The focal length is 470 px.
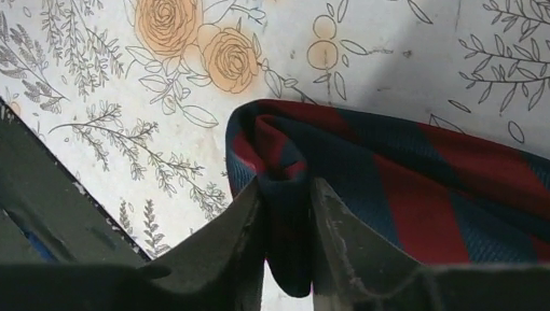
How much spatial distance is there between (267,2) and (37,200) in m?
0.198

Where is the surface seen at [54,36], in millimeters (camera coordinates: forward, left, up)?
(252, 119, 65)

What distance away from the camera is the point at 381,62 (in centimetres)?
16.0

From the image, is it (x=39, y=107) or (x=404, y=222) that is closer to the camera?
(x=404, y=222)

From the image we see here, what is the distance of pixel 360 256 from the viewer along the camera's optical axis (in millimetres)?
82

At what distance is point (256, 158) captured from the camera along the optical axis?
169 millimetres

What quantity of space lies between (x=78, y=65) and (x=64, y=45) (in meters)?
0.015

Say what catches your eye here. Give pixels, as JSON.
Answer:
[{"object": "striped tie", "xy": [489, 203]}]

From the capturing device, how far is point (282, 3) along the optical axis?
6.93 inches

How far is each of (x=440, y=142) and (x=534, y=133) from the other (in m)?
0.028

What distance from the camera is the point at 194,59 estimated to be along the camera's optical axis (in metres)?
0.204

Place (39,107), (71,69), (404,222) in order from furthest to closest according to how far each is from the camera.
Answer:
1. (39,107)
2. (71,69)
3. (404,222)

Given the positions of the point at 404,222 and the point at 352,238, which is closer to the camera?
the point at 352,238

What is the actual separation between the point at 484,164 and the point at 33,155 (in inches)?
9.87

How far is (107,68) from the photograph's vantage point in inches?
9.23

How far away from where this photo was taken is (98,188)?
25.6 centimetres

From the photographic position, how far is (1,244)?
12.44 inches

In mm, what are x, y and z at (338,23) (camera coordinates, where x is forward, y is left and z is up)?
(165, -23, 48)
